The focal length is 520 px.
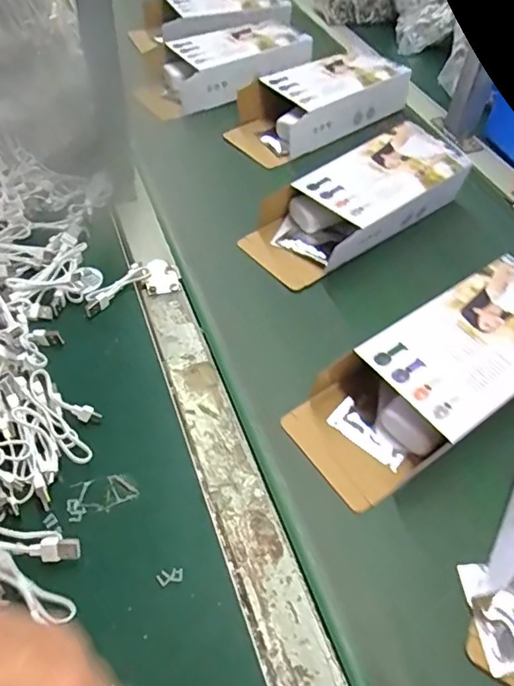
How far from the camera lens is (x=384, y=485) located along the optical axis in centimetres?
38.3

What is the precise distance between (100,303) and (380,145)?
1.142 ft

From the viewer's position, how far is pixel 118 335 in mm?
446

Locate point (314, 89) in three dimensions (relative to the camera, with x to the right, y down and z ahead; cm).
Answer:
(7.2, -31.7, 65.2)

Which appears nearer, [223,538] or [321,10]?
[223,538]

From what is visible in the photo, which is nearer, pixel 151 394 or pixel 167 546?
pixel 167 546

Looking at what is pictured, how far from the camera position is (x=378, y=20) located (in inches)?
36.73

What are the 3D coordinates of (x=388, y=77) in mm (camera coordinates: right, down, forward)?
(171, -344, 676)

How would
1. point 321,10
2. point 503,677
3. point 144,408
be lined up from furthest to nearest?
point 321,10 → point 144,408 → point 503,677

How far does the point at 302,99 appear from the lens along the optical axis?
63.8 centimetres

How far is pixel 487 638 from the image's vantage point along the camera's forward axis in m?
0.321

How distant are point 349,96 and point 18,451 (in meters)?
0.552

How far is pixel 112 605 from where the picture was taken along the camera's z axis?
1.040ft

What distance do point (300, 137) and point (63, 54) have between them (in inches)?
10.87

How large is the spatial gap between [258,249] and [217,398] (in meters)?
0.188

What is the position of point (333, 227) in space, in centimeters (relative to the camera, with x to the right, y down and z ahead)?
(8.1, -12.1, 54.6)

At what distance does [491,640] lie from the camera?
321 millimetres

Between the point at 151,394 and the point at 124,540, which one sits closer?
the point at 124,540

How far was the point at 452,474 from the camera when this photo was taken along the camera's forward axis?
0.402 m

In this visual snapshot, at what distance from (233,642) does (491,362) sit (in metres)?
0.268

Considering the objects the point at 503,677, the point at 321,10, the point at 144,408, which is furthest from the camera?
the point at 321,10

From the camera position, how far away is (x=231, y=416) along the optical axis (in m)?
0.413
